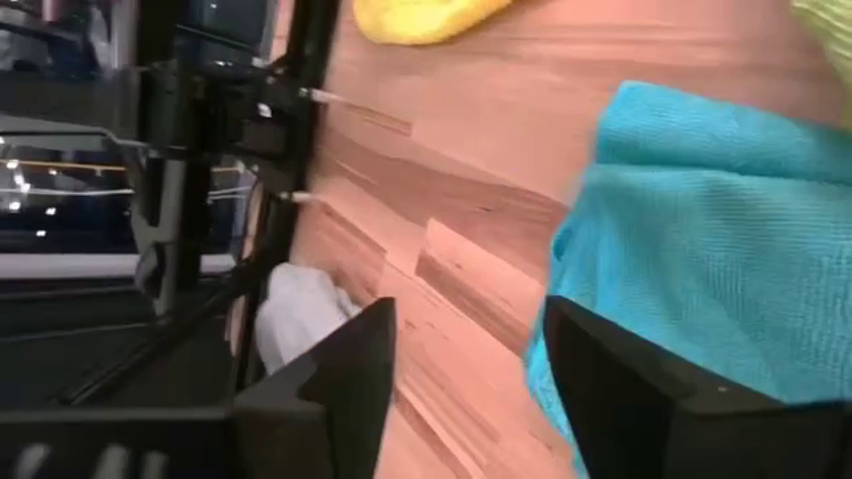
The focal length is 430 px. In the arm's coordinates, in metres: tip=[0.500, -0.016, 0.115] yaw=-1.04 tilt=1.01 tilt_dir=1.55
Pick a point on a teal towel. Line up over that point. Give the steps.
Teal towel: at (702, 252)
Where the gripper would land: (669, 304)
Offset right in the picture: about 0.015 m
Offset up in the picture: about 0.020 m
Picture right, in the arm's axes = (cos(yaw), sin(yaw)) = (cos(-1.04), sin(-1.04)) = (0.506, -0.862)
Picture up, in the arm's axes = (-sin(yaw), cos(yaw)) = (0.862, 0.506)
Move = offset right * picture right + offset up * picture up = 0.015 * (0.506, -0.862) + 0.020 * (0.862, 0.506) = (0.025, -0.003) m
Goal = tip + move = (0.500, -0.016) + (0.025, -0.003) = (0.525, -0.019) m
Length of the move = sqrt(0.025^2 + (-0.003)^2) = 0.025 m
Lined up before the move (within 0.02 m)? 0.025 >= 0.02, so no
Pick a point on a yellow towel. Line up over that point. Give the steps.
Yellow towel: at (406, 21)
Where the gripper would land: (669, 304)
Offset right in the picture: about -0.156 m
Offset up in the picture: about 0.189 m
Picture right, in the arm's axes = (cos(yaw), sin(yaw)) = (cos(-1.04), sin(-1.04)) = (0.506, -0.862)
Picture up, in the arm's axes = (-sin(yaw), cos(yaw)) = (0.862, 0.506)
Move = offset right * picture right + offset up * picture up = -0.156 * (0.506, -0.862) + 0.189 * (0.862, 0.506) = (0.084, 0.230) m
Goal = tip + move = (0.500, -0.016) + (0.084, 0.230) = (0.584, 0.214) m
Length of the move = sqrt(0.084^2 + 0.230^2) = 0.245 m
Lined up before the move (within 0.02 m)? 0.245 >= 0.02, so no
